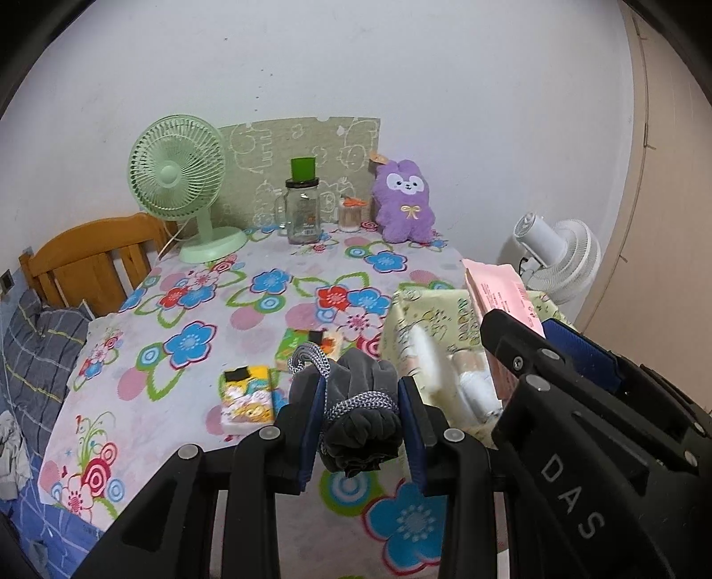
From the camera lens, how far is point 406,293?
261 mm

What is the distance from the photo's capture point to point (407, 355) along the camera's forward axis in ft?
0.662

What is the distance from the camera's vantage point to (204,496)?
5.2 centimetres

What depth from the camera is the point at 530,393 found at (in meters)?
0.050

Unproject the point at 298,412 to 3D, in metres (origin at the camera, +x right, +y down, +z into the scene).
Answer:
(-0.020, 0.033, 0.084)

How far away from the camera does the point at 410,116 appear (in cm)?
55.9

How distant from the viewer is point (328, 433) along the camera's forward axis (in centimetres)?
9.9

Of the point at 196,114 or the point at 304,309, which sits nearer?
the point at 304,309

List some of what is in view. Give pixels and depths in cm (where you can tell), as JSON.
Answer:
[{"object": "small jar", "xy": [349, 216], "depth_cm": 63.1}, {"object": "yellow tissue pack", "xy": [247, 397], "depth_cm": 24.8}, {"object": "box", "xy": [427, 307], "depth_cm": 27.1}, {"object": "wooden chair", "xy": [89, 258]}, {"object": "glass jar", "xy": [303, 209]}, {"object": "purple plush toy", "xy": [403, 201], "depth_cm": 57.8}]

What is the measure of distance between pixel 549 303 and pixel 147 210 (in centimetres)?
70.1

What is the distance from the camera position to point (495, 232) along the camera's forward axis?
0.788m

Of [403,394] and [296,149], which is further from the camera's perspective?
[296,149]

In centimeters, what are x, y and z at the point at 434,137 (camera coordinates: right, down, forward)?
(20.0, -45.9, 59.7)

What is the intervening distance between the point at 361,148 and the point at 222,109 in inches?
14.80

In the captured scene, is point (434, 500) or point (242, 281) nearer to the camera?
point (434, 500)

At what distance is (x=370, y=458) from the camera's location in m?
0.100

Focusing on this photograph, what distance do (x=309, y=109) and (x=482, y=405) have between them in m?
0.692

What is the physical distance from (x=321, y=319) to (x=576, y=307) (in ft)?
4.184
